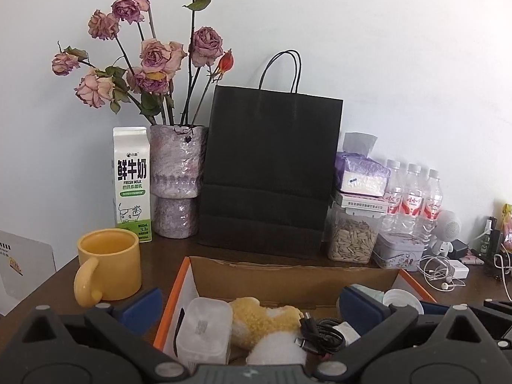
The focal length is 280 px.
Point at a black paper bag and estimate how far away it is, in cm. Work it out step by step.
Location: (272, 144)
Opposite edges: (207, 142), (334, 159)
Size in the image = sqrt((334 - 207)**2 + (159 - 142)**2) = 128 px
True size ~ 24.4 cm
Depth = focal length * true size / size in the image = 280 * 24.4 / 128 = 53.4 cm
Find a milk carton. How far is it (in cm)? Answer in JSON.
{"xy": [130, 140], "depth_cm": 48.0}
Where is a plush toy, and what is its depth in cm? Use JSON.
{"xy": [254, 322], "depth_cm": 28.3}
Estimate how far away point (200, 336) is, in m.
0.207
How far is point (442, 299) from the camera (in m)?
0.427
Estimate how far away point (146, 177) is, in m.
0.510
